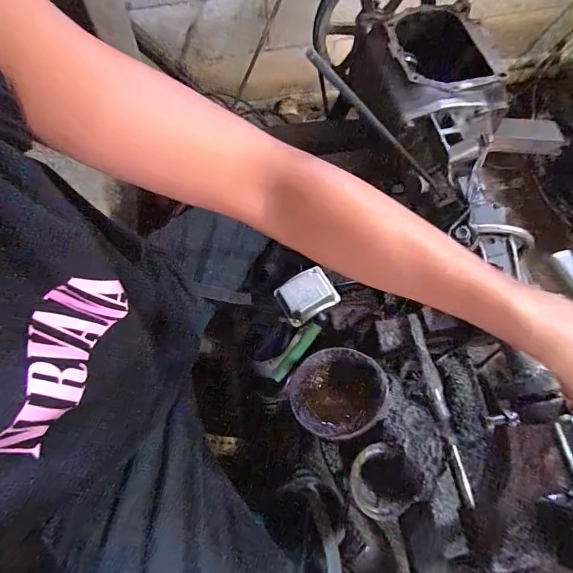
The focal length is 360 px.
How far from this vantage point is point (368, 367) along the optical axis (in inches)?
18.95

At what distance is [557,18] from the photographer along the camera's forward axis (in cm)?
152.4

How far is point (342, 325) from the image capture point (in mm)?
589

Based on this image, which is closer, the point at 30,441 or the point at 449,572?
the point at 30,441

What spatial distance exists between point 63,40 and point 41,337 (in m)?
0.190

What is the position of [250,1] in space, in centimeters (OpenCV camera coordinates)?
(-12.8, -101.2, 127.4)

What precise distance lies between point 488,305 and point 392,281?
0.068 metres

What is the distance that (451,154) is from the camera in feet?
1.594

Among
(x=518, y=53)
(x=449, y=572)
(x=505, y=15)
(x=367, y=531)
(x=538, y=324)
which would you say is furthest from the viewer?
(x=518, y=53)

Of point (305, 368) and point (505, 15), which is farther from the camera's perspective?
point (505, 15)

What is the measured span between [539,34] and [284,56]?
114.7 cm

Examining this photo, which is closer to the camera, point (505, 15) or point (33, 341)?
point (33, 341)

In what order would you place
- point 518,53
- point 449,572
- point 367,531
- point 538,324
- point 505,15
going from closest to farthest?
point 538,324 < point 449,572 < point 367,531 < point 505,15 < point 518,53

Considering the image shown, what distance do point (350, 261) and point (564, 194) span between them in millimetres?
1676

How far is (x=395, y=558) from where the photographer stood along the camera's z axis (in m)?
0.738

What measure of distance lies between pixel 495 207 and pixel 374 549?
0.715 metres

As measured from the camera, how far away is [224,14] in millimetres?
1290

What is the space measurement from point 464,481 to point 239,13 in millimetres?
1540

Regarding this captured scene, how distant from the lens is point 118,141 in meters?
0.229

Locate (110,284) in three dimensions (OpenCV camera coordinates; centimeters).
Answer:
(-12.9, -0.2, 26.2)

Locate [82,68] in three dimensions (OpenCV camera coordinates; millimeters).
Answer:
(-119, -127, 209)

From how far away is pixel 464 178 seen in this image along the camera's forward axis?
474 mm

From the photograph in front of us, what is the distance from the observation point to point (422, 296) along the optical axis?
0.283 meters
